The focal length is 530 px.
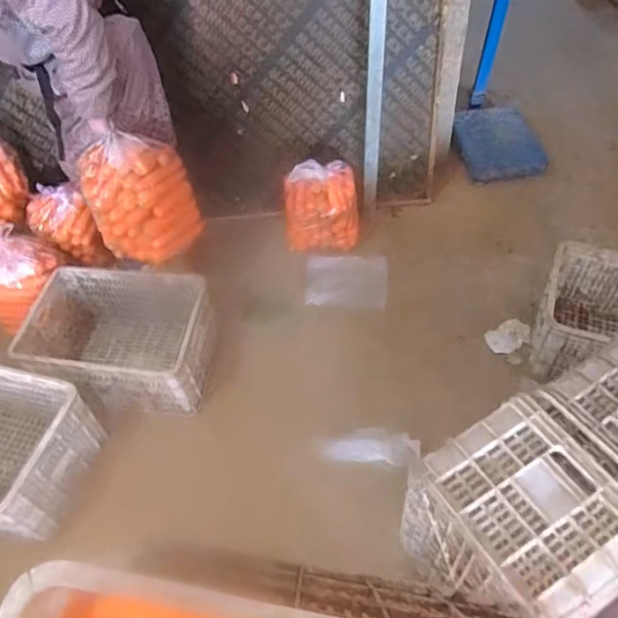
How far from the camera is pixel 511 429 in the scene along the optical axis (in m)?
1.01

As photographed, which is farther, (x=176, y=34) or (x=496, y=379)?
(x=176, y=34)

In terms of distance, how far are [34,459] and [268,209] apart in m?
1.28

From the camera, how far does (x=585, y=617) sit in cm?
81.7

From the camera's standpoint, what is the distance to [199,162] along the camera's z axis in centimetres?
205.3

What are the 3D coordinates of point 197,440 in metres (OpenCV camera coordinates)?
(-0.336, 0.397, 1.604)

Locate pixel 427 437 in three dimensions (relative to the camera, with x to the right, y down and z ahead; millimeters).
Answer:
(335, 365, 1504)

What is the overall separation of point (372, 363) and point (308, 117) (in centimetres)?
95.1

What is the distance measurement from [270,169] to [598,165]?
1.35 meters

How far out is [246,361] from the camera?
180.2 centimetres

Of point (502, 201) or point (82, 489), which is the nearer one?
point (82, 489)

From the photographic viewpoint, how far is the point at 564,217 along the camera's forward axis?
2.09m

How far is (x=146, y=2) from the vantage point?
5.850 feet

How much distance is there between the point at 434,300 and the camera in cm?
195.9

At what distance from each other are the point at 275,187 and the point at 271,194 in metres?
0.03

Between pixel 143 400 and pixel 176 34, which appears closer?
pixel 143 400

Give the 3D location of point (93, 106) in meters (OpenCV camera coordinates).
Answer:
(-0.531, -0.501, 1.310)

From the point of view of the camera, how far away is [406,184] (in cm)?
212.4

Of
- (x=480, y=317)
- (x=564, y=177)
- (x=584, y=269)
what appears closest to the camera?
(x=584, y=269)

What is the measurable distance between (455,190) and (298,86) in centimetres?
87.0

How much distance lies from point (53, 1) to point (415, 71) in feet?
3.98

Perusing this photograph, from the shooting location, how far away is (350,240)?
79.08 inches

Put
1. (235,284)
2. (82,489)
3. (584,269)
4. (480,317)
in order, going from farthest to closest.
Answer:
(235,284) > (480,317) > (584,269) > (82,489)
